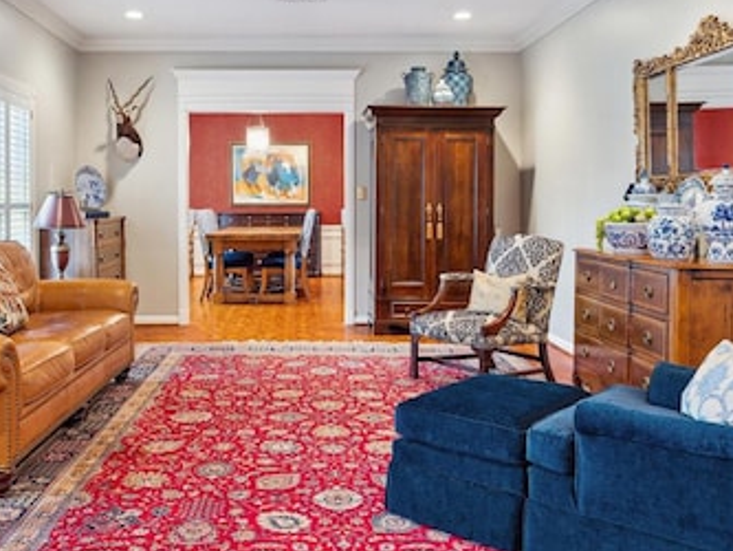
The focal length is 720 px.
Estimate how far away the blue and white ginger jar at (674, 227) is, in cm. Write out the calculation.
Edge pixels: (670, 194), (670, 260)
True size: about 30.9 cm
Size in the image = 260 - 194 = 66 px
Depth = focal length * true size / size in the image = 720 * 30.9 / 66 = 337.1 cm
